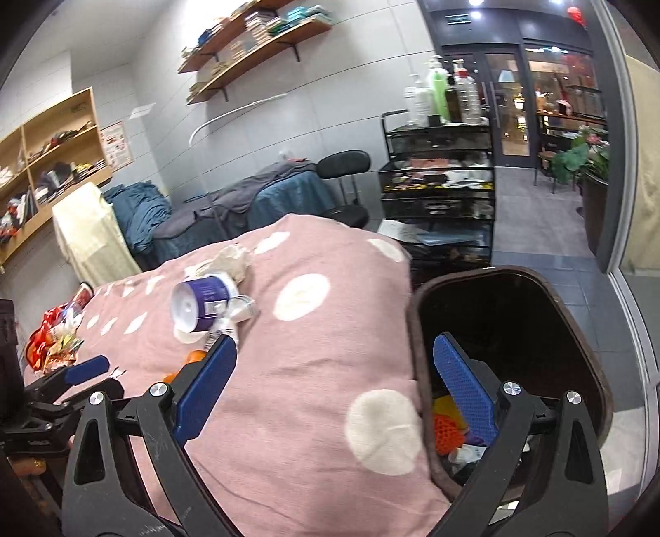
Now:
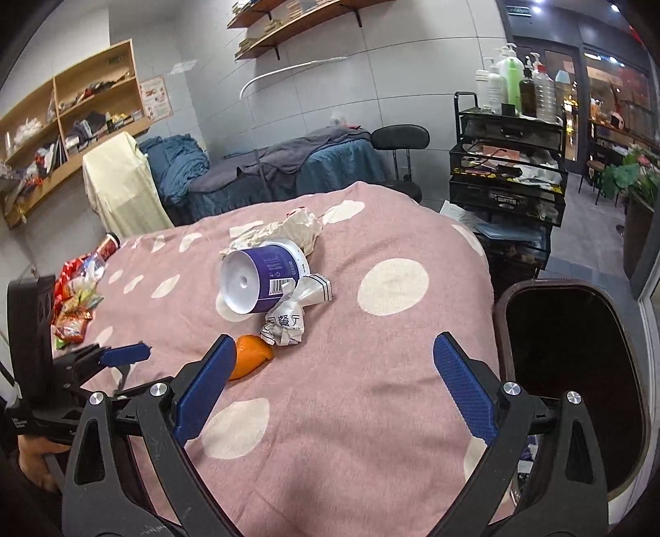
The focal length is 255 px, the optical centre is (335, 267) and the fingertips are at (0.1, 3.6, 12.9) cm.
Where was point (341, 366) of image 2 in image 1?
[257, 361]
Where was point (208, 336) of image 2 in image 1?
[168, 356]
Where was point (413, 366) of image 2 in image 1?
[306, 353]
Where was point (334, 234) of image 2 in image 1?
[262, 262]
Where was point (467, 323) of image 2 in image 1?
[359, 318]
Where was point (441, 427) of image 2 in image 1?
[321, 397]
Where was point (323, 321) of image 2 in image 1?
[251, 331]
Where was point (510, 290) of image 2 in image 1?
[425, 286]
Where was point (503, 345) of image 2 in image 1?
[413, 334]
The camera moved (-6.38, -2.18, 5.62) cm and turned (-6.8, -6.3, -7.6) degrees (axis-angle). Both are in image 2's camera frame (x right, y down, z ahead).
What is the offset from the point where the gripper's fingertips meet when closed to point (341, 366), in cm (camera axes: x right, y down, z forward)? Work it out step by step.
Match in image 1: (257, 361)
Lens distortion: too large to triangulate
Estimated depth: about 19.1 cm
Right of the camera: about 0.5 cm
Down from the camera: about 7.8 cm
From the fingertips = (right, down, depth) - fingertips = (0.5, 7.8, 19.1) - (0.1, 3.6, 12.9) = (0.4, 4.2, 6.2) cm
Between the fingers? no
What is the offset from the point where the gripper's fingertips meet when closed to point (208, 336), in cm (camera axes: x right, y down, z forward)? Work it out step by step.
Match in image 1: (168, 356)
Lens distortion: too large to triangulate
Estimated depth: about 26.8 cm
Right of the camera: about -15.0 cm
Down from the camera: about 8.2 cm
From the fingertips = (right, down, depth) - fingertips = (-15.0, 8.2, 26.8) - (0.1, 3.6, 12.9) = (-15.1, 4.6, 13.9) cm
Between the fingers? no
